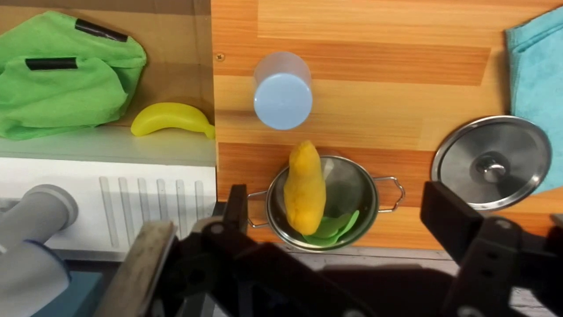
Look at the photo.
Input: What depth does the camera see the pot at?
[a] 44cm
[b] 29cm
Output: b
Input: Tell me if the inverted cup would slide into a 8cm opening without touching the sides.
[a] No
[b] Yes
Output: b
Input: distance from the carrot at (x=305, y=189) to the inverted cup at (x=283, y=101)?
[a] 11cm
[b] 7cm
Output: b
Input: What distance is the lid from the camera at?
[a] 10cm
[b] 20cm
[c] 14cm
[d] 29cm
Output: d
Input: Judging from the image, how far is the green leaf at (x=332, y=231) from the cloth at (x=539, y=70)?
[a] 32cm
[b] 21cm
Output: b
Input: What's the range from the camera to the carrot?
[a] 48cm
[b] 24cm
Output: b
